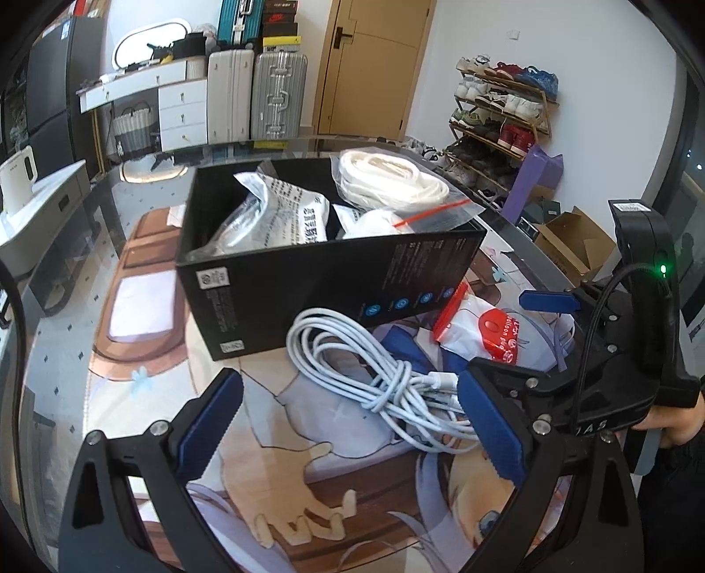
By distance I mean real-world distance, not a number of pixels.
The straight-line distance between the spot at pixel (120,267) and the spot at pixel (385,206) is 22.7 centimetres.
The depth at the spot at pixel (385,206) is 15.7 centimetres.
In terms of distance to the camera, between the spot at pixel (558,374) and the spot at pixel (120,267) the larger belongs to the spot at pixel (120,267).
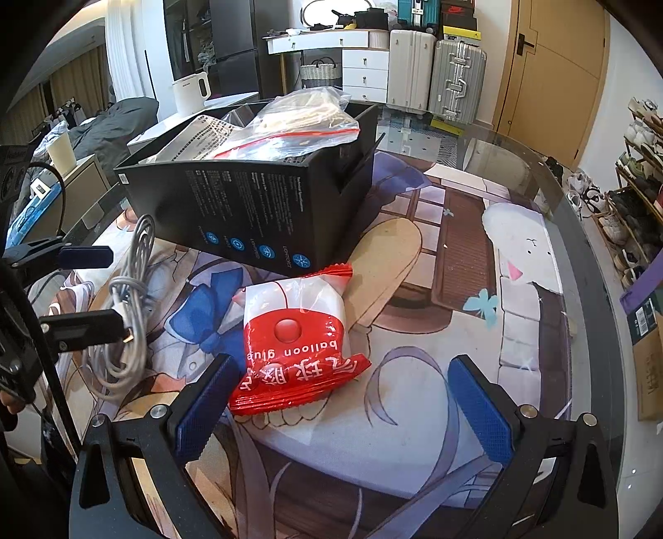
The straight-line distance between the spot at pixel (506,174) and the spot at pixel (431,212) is 17.8 centimetres.
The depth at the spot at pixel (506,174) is 25.5 centimetres.
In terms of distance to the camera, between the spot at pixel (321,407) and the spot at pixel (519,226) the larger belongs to the spot at pixel (519,226).
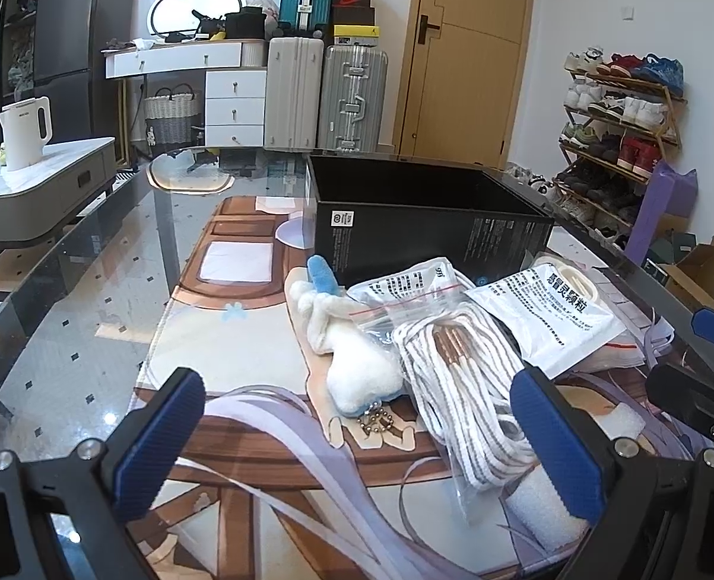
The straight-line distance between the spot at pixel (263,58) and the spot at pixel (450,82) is 130.2 centimetres.
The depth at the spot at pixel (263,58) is 162.4 centimetres.
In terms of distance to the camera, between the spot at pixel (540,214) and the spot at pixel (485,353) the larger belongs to the spot at pixel (540,214).
